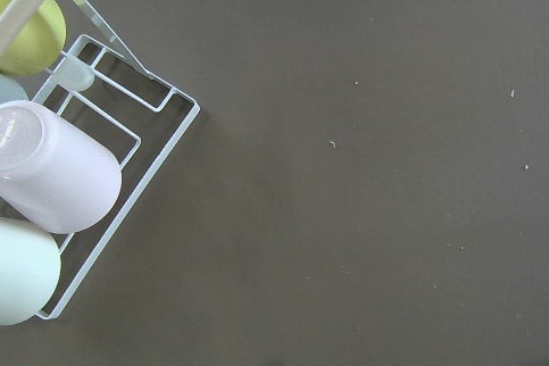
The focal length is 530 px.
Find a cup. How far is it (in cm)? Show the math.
Location: (8, 256)
Opposite edges: (10, 219), (10, 324)
Size in pixels = 324 - 219 = 105 px
True size ≈ 7.2 cm
Depth = focal length × true size / size in pixels = 530 × 7.2 / 105 = 36.3 cm
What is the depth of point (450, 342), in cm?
45.2
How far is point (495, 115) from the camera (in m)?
0.491
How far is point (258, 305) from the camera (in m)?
0.458
